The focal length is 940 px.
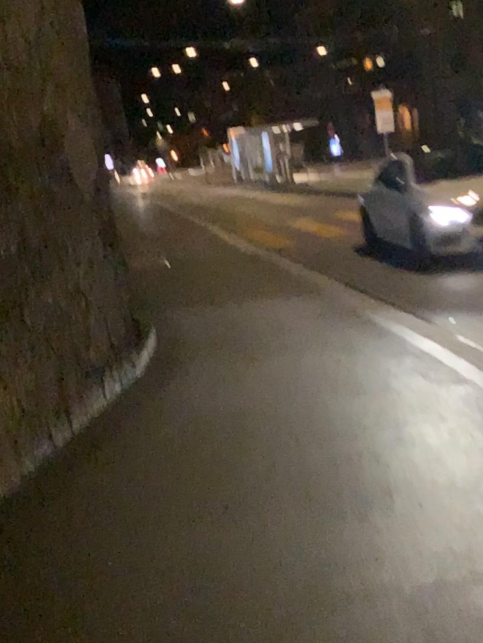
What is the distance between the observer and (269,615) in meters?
3.14

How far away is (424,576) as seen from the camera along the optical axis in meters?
3.32

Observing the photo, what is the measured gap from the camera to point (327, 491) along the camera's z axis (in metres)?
4.24

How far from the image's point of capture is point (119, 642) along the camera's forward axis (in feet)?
10.1

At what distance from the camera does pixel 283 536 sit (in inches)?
149

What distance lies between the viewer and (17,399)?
193 inches

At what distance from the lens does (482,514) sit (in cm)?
381

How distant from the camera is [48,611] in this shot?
3.35 metres
